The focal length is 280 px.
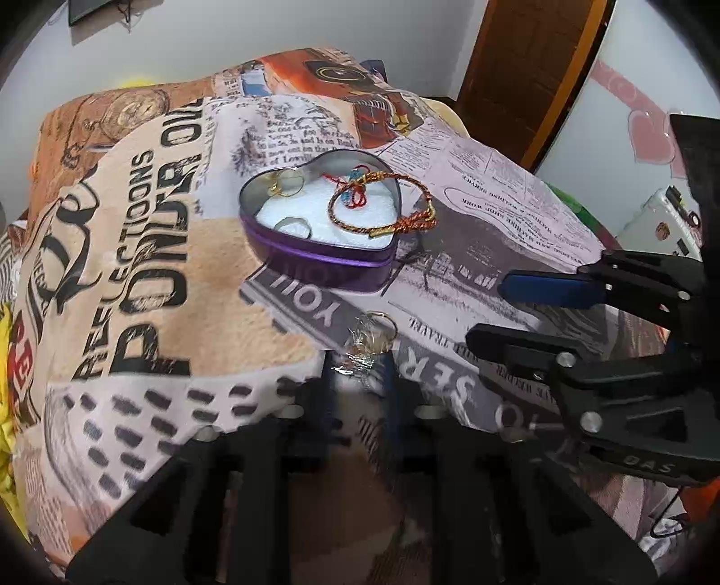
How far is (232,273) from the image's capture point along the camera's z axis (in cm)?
15.0

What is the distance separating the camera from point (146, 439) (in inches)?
2.89

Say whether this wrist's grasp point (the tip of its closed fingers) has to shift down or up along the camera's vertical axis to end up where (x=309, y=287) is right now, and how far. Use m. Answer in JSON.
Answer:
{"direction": "up", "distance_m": 0.036}

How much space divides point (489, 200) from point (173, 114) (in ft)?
1.028

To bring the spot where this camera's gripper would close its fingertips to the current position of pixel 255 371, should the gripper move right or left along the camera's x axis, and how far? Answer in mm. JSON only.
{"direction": "left", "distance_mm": 46}

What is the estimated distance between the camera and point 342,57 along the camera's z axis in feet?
1.628

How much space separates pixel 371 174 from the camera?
0.549 ft

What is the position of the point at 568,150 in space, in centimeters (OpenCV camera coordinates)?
(84.8, -57.3, 78.5)

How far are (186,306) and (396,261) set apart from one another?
12.3 cm

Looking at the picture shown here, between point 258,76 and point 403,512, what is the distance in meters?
0.699

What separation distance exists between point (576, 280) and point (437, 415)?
0.324ft

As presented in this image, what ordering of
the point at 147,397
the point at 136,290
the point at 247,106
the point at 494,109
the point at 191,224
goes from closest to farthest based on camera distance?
the point at 147,397, the point at 136,290, the point at 191,224, the point at 247,106, the point at 494,109

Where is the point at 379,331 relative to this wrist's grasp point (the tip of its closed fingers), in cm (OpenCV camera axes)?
(1.0, -1.3, 1.0)

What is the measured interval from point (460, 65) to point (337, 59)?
66.83 inches

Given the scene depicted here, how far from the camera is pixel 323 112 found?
0.241 metres

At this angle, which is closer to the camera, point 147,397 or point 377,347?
point 147,397

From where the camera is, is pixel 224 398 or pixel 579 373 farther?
pixel 224 398

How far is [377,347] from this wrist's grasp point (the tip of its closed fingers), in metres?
0.011

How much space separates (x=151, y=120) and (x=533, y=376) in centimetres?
35.3

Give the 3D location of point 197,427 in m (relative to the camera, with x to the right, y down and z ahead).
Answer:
(-0.068, 0.057, 0.090)

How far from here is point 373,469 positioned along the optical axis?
93mm

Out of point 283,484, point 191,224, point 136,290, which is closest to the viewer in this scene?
point 283,484

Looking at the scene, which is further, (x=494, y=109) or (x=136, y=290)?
(x=494, y=109)

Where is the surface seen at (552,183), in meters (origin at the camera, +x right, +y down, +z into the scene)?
(0.841, -0.467, 0.932)

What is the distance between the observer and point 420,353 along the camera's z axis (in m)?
0.133

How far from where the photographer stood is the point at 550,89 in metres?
1.026

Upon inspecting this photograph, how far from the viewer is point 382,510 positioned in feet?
0.249
